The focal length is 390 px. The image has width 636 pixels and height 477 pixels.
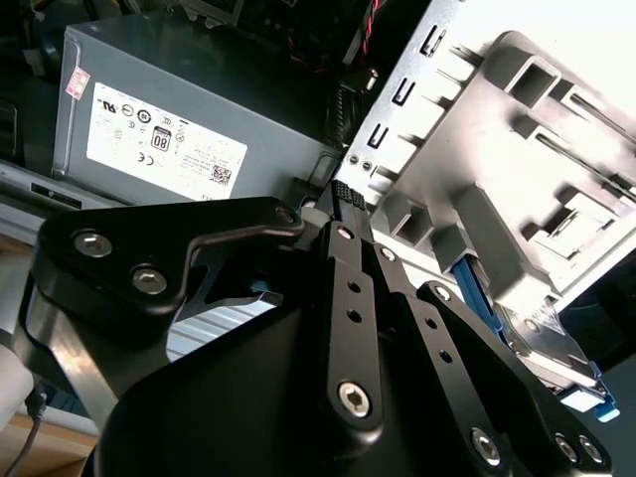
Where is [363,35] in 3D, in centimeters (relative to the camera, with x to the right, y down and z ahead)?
(2.0, -8.7, 16.8)

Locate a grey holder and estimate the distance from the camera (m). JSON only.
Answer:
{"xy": [517, 150], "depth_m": 0.352}

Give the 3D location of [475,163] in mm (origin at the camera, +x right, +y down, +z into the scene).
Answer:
(146, -67, 361)

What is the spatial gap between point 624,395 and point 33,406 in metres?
2.032

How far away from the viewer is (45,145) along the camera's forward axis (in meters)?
0.253

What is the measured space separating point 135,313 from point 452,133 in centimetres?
33.5

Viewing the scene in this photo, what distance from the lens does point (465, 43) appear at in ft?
1.019

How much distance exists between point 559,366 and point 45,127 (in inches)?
16.41

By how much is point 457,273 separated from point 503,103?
0.510 ft

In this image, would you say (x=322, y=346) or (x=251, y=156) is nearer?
(x=322, y=346)

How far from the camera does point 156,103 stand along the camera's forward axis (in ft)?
0.626

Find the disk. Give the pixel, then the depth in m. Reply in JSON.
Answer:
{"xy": [545, 343], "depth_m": 0.311}

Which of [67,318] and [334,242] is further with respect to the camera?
[334,242]

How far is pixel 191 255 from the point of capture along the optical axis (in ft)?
0.275

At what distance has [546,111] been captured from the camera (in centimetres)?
33.2

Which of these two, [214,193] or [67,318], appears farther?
[214,193]

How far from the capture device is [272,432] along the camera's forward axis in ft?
0.199

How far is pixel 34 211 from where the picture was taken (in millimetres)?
215

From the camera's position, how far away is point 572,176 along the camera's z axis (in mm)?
363
